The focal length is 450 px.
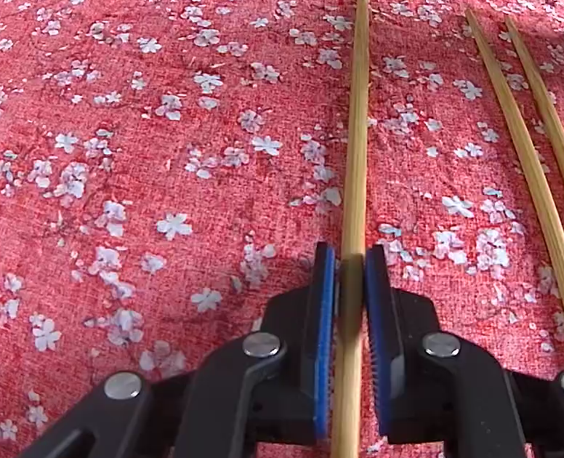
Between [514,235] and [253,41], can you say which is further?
[253,41]

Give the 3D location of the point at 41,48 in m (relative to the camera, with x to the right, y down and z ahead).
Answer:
(-0.123, -0.082, 0.185)

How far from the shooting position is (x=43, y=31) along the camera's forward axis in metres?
0.192

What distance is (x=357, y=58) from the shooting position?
176 mm

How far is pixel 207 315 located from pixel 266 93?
90mm

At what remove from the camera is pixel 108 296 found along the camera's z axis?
0.129 meters

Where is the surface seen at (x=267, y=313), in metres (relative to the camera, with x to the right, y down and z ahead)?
(-0.003, 0.019, 0.097)

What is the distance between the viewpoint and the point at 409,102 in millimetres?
169

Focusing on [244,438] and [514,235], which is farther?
[514,235]

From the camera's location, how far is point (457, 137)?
0.159 meters

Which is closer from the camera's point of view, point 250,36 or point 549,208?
point 549,208

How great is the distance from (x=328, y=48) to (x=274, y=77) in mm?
31

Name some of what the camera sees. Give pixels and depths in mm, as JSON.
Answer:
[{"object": "table", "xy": [57, 83], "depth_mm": 173}, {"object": "bamboo chopstick", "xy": [358, 129], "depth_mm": 156}]

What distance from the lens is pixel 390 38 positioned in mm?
188

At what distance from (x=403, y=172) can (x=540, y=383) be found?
0.310ft

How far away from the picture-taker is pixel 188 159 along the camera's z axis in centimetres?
15.3

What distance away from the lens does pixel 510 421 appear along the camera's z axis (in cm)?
5.9

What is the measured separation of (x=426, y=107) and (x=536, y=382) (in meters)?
0.124
